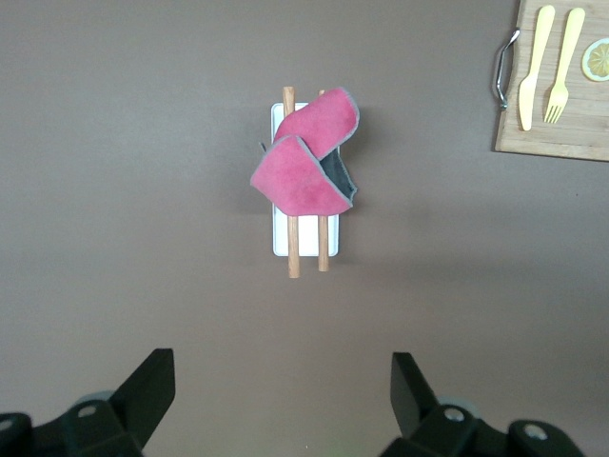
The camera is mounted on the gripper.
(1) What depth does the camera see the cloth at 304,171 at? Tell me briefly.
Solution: 0.454 metres.
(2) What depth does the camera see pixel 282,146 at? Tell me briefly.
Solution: 0.444 metres.
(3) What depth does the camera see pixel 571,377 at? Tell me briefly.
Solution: 0.641 metres.
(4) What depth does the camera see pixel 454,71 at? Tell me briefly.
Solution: 0.560 metres.
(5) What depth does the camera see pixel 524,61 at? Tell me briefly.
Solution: 0.542 metres.
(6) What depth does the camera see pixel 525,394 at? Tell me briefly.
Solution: 0.648 metres.
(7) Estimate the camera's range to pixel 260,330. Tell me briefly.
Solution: Maybe 0.637 metres.
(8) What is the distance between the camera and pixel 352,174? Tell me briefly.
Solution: Around 0.590 metres.
